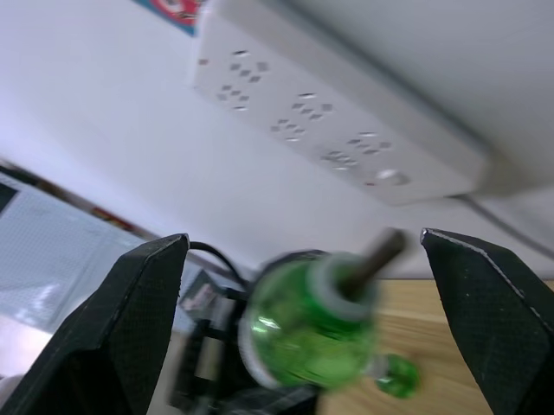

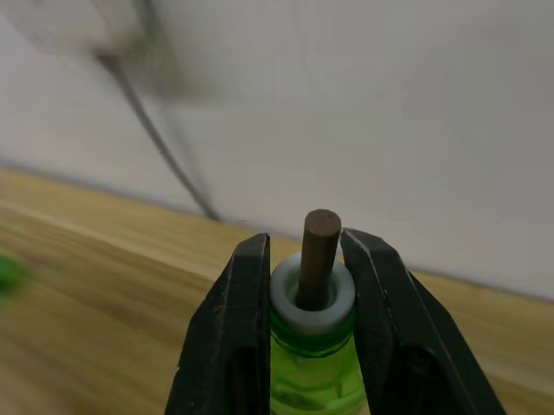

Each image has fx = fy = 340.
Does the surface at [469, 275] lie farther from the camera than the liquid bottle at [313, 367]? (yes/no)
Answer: yes
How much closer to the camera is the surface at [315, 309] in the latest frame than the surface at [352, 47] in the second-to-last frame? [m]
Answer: 0.092
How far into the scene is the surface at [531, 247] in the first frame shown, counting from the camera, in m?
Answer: 0.283
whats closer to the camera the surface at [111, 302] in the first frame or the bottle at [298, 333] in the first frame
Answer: surface at [111, 302] in the first frame
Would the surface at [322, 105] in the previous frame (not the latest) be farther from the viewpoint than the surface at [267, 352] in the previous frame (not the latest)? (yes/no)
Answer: yes
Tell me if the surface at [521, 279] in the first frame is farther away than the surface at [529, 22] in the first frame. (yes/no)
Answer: no
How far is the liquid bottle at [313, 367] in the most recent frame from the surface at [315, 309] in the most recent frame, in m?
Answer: 0.016
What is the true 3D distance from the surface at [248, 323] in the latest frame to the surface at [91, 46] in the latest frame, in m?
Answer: 0.180
